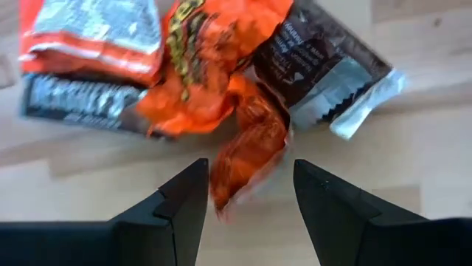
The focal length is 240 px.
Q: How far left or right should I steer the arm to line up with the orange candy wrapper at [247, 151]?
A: 0.5 cm to the left
